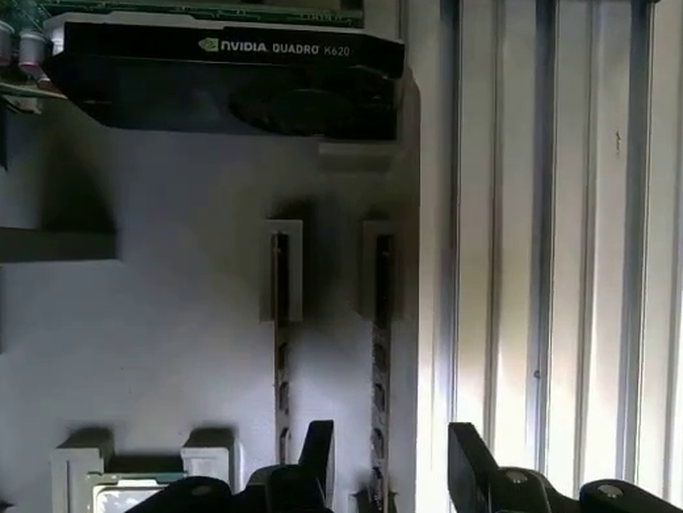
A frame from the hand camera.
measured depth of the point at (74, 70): 13.1 centimeters
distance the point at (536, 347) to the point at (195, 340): 13.8 centimeters
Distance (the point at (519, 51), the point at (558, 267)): 8.8 centimeters
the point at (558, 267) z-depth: 21.1 centimeters
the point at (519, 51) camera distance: 20.8 centimeters
